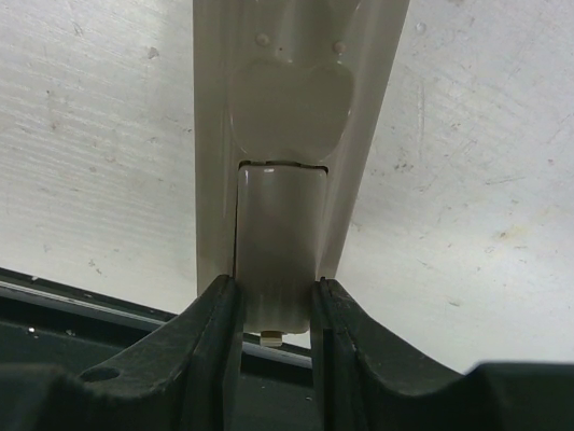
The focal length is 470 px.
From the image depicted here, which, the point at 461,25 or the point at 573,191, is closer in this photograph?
the point at 461,25

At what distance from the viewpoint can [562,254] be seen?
18.7 centimetres

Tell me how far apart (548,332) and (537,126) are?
0.124 m

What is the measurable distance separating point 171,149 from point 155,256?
5.0 cm

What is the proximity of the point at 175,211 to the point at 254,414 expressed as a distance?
15.4cm

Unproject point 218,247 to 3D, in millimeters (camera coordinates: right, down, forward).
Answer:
(-21, 10, 142)

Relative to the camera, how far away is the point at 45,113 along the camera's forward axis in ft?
0.448

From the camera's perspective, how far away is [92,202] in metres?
0.159

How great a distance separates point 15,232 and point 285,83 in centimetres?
11.9

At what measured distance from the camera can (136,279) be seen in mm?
186

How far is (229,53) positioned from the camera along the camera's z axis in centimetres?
10.5

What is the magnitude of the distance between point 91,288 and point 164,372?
13.3 cm

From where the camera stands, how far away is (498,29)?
0.126 metres

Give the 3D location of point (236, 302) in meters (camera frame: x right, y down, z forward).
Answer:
(-0.013, 0.023, 0.121)

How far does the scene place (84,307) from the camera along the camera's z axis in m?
0.202

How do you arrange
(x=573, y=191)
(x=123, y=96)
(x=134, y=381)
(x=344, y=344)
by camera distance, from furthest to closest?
(x=573, y=191) → (x=123, y=96) → (x=344, y=344) → (x=134, y=381)

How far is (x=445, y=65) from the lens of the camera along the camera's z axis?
13.2 cm

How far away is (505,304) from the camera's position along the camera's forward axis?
207 millimetres

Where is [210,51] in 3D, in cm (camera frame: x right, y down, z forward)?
(-1.8, -3.9, 11.1)

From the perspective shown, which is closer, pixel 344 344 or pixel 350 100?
pixel 344 344

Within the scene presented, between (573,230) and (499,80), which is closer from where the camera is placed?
(499,80)

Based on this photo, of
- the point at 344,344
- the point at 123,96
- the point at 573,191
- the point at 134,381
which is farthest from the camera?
the point at 573,191

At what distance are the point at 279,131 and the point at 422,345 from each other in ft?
0.508
